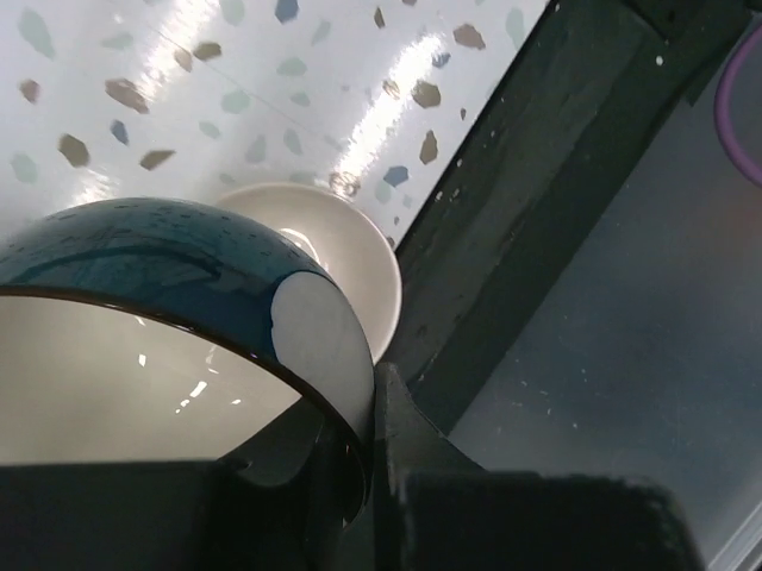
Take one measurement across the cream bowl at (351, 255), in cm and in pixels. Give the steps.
Actual span ≈ 9.5 cm
Edge pixels: (264, 183), (398, 316)
Apparent span = sqrt((398 - 264)^2 + (316 - 183)^2) = 189 px
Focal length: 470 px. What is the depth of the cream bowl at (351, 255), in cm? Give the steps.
Depth = focal length * actual span / apparent span = 470 * 9.5 / 189 = 23.6 cm
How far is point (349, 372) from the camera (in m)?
0.10
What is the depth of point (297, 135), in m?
0.26
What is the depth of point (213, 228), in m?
0.10
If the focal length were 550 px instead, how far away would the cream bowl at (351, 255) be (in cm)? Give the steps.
Depth = focal length * actual span / apparent span = 550 * 9.5 / 189 = 27.6 cm
